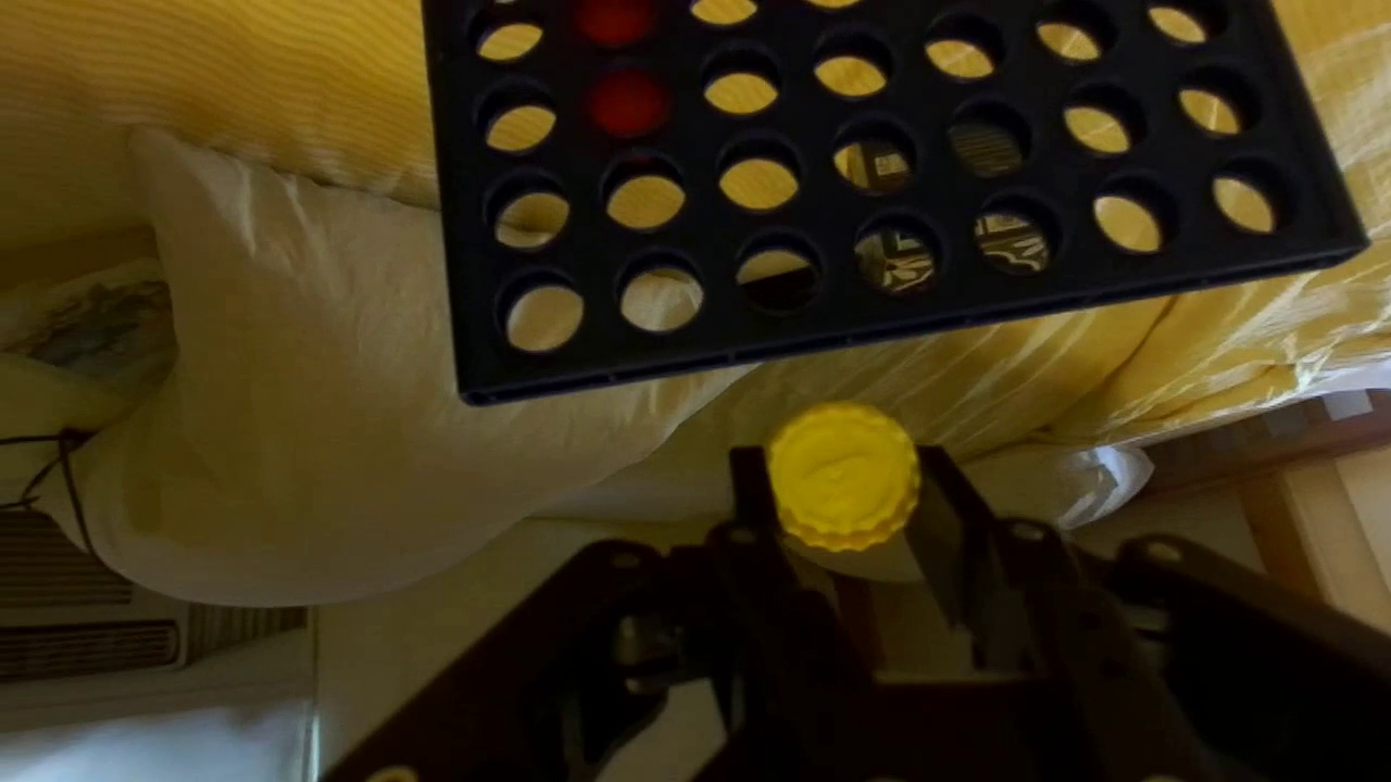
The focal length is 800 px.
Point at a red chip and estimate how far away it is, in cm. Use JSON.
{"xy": [630, 101], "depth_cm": 24.1}
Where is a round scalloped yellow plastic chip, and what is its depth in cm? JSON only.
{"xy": [842, 454], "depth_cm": 15.7}
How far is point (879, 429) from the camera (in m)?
0.156
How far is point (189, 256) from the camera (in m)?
0.455
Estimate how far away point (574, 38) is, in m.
0.247
